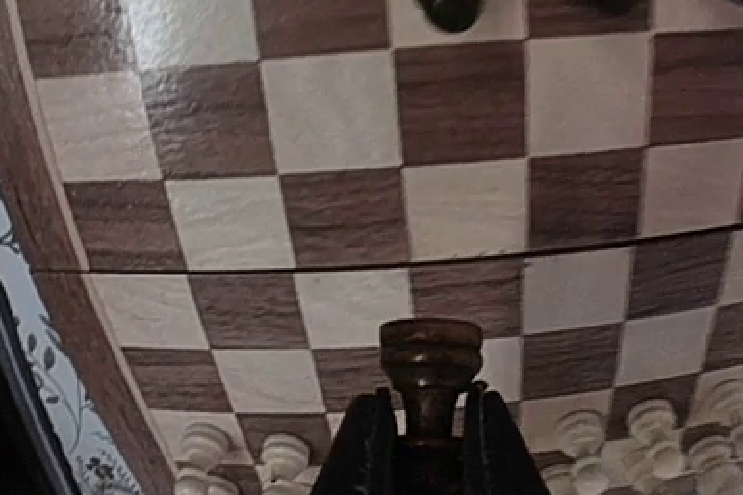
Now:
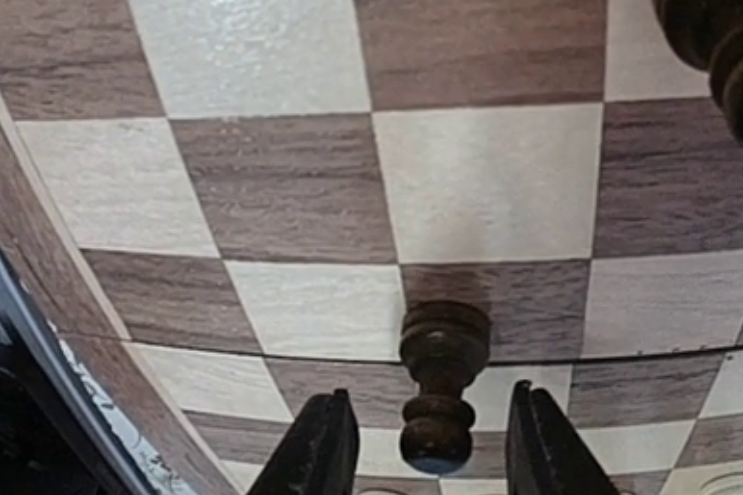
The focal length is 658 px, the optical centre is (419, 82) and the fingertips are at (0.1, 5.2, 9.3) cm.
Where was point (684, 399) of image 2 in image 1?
[504, 310]
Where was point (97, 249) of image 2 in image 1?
[75, 181]
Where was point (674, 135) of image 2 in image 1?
[439, 70]
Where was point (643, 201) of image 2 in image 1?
[428, 119]
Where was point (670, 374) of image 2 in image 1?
[485, 280]
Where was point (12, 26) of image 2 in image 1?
[46, 11]
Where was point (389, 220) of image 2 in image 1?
[271, 138]
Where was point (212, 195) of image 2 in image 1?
[161, 126]
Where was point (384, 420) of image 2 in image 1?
[275, 339]
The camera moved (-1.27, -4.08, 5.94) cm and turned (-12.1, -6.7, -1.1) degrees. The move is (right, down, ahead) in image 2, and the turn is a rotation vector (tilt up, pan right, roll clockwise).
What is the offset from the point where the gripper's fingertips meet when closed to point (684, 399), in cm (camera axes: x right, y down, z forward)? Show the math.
In image 1: (504, 310)
Lens distortion: too large to triangulate
Depth ≈ 12.1 cm
Right of the camera ≈ 5.6 cm
Down from the camera ≈ 6.7 cm
From the fingertips = (right, down, depth) - fingertips = (5.6, 6.7, 12.1) - (0.1, 5.2, 9.3) = (5.5, 1.5, 2.8) cm
Between the fingers? no
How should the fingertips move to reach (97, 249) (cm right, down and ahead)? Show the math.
In image 1: (75, 181)
Lens distortion: significant, but it mostly cancels in the depth
Corrected for the turn = (75, 181) rotated by (12.1, 6.7, 1.1) degrees = (170, 34)
Parallax in y = 34 - 249 = -215 px
Pixels from centre = 34 - 82 = -48 px
Depth = (focal length × move down - pixels from centre × move ahead) / parallax = (658 × (-4.08) - (-48) × 5.94) / (-215) = (-2684.64 - (-285.12)) / (-215) = -2399.52 / (-215) = 11.2 cm
Right of the camera ≈ -6.1 cm
Down from the camera ≈ 3.2 cm
From the fingertips = (right, down, depth) - fingertips = (-6.1, 3.2, 11.2) - (0.1, 5.2, 9.3) = (-6.2, -2.0, 1.9) cm
Between the fingers? no
